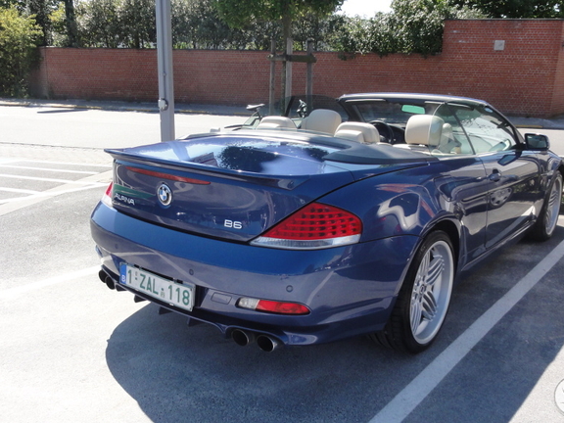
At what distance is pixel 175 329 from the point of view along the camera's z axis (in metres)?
3.57

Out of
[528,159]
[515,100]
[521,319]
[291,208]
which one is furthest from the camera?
[515,100]

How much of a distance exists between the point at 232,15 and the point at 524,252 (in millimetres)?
7112

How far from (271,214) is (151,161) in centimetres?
84

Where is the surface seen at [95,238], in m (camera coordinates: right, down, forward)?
(-1.09, 0.16, 3.35)

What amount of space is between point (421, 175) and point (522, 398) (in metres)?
1.26

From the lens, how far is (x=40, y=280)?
434 centimetres

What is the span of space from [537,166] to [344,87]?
18115mm

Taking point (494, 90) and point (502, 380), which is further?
point (494, 90)

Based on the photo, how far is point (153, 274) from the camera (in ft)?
9.74

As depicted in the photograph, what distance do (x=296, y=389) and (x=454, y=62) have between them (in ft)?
65.5

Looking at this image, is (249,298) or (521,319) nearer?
(249,298)

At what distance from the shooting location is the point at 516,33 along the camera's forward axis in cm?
1985

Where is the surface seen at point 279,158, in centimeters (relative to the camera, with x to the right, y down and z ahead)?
(-1, -28, 301)

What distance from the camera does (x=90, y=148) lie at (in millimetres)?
11558

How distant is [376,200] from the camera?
2.79 meters

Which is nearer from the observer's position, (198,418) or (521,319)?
(198,418)

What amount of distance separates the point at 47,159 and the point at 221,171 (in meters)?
8.32

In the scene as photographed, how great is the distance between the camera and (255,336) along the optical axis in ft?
8.81

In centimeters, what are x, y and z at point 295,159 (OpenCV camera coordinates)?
(7, -28, 299)

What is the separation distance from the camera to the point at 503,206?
415cm

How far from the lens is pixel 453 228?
3413 mm

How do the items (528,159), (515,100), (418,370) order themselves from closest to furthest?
(418,370)
(528,159)
(515,100)
